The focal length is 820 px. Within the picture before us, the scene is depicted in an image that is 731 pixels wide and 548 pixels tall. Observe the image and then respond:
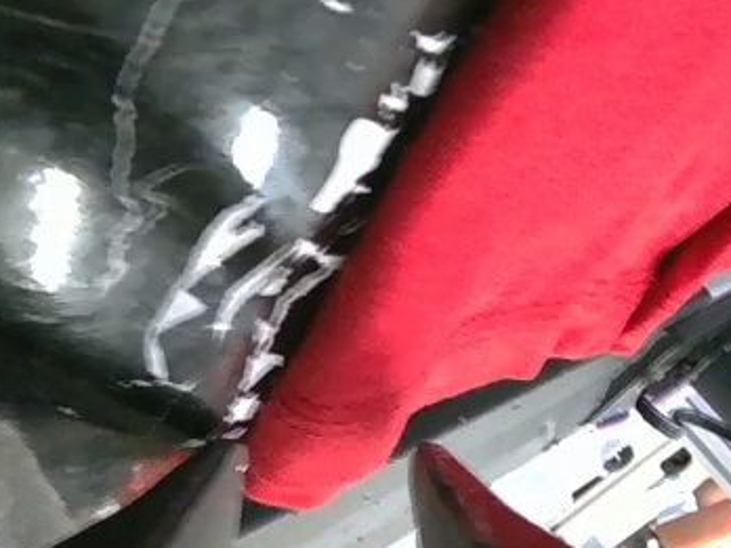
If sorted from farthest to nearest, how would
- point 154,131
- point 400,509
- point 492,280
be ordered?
point 400,509 > point 492,280 > point 154,131

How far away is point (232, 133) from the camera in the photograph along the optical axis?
8.3cm

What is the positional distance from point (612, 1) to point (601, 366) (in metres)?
0.258

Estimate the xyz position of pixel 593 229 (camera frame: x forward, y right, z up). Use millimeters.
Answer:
(154, 42, 8)

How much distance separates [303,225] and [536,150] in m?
0.033

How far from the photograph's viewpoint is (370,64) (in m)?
0.089

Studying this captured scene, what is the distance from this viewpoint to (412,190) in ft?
0.349

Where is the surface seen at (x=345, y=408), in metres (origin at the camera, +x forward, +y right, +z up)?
(0.136, -0.003, -0.023)

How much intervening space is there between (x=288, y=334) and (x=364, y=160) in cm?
3.7

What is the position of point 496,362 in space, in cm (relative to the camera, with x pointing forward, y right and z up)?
(18.3, 2.9, -2.0)

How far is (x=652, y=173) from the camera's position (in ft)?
0.487

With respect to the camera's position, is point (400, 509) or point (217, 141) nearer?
point (217, 141)

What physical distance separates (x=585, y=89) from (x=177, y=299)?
0.189 ft

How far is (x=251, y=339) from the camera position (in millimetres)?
123

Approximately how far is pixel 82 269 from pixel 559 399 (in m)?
0.275

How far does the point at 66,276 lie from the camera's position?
0.274 feet

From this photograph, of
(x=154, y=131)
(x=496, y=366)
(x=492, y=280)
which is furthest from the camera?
(x=496, y=366)

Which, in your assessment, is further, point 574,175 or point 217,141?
point 574,175

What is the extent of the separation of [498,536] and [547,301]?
0.292ft

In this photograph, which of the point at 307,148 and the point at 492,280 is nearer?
the point at 307,148

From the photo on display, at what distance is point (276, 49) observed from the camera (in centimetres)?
7.8

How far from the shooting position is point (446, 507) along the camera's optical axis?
103 millimetres

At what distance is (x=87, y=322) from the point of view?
0.092 meters
